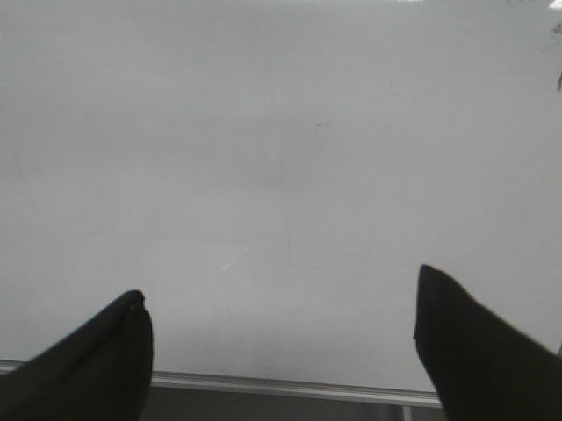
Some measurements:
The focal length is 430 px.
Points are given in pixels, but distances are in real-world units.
From pixel x=502, y=223 to pixel x=515, y=155 it is 5.4 centimeters.
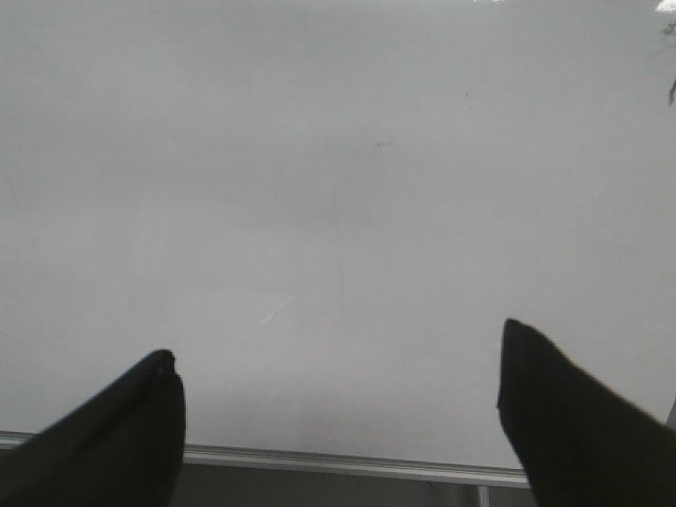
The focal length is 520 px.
From pixel x=356, y=398 to pixel x=297, y=119 it is 20.9 centimeters.
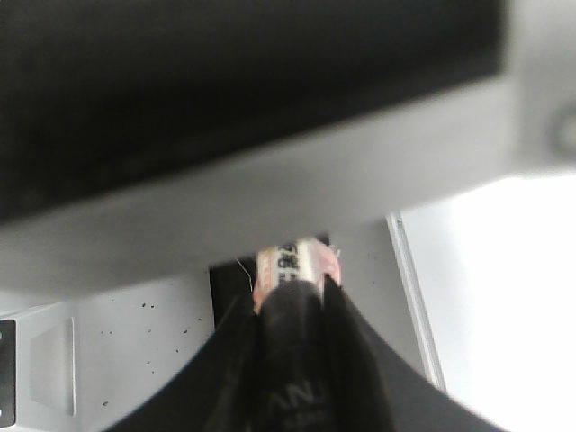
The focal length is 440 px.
From pixel x=437, y=256 to pixel x=414, y=240 it is 2.8 centimeters.
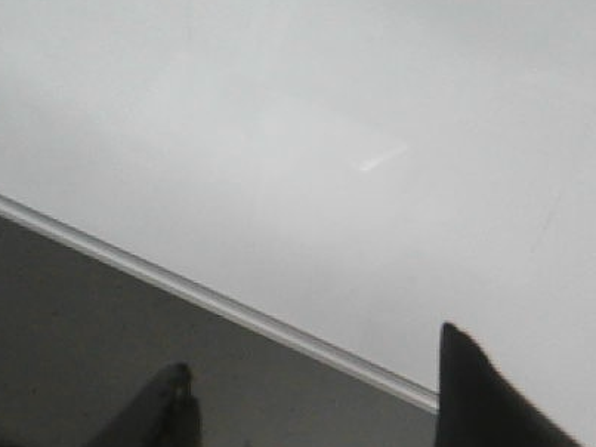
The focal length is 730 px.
From pixel x=212, y=369 to pixel x=334, y=416 it is 21.0 centimeters.
